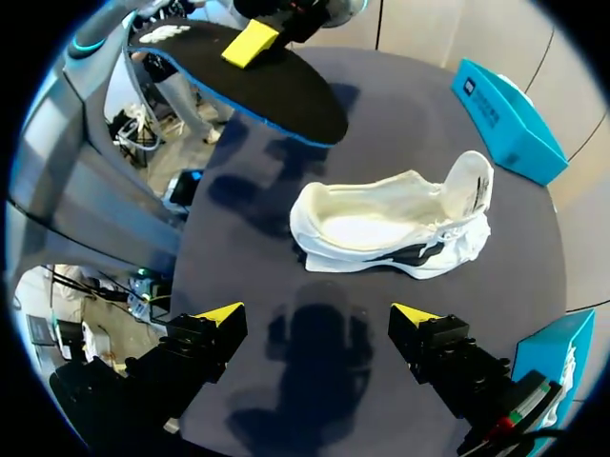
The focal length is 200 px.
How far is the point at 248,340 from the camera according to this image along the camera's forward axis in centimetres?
23.7

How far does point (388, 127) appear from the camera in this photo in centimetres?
35.2

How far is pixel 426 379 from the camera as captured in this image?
64 millimetres

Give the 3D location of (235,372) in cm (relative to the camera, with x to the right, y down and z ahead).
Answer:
(-11.8, 19.9, 22.0)

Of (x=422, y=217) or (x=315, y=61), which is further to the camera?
(x=315, y=61)

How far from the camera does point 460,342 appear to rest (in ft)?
0.210

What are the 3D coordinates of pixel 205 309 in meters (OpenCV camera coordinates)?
(-0.169, 0.114, 0.251)

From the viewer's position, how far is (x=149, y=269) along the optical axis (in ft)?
1.653

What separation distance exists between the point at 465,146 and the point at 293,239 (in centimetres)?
43.4

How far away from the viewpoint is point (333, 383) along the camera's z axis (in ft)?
0.703

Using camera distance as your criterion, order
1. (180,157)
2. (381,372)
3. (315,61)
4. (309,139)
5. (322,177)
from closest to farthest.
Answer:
(309,139)
(381,372)
(322,177)
(315,61)
(180,157)

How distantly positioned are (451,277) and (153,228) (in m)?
0.738

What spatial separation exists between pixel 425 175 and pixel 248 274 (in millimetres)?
335

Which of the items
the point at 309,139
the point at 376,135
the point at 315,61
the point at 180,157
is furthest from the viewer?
the point at 180,157

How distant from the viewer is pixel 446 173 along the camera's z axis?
1.026ft

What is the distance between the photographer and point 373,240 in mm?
248

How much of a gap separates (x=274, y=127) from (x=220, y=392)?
1.134 ft

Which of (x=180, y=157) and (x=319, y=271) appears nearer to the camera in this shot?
(x=319, y=271)

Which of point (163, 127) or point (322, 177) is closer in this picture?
point (322, 177)

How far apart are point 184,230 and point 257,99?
0.286 meters

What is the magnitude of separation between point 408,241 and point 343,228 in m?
0.096

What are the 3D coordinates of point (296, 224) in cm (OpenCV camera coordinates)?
(-2.0, -0.9, 18.6)

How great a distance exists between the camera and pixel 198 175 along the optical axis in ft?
2.784
